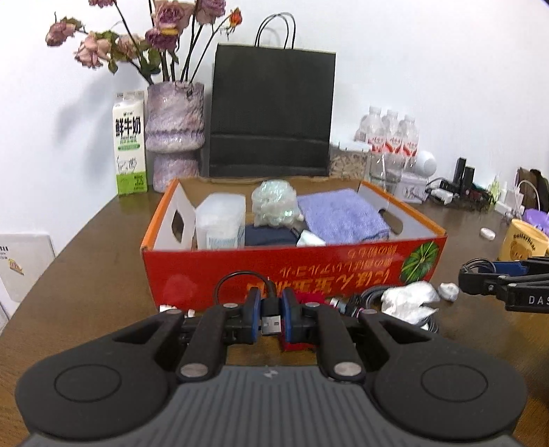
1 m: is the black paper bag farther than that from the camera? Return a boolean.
False

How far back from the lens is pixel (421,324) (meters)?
Around 0.205 m.

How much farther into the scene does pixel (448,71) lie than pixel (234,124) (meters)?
0.101 m, approximately.

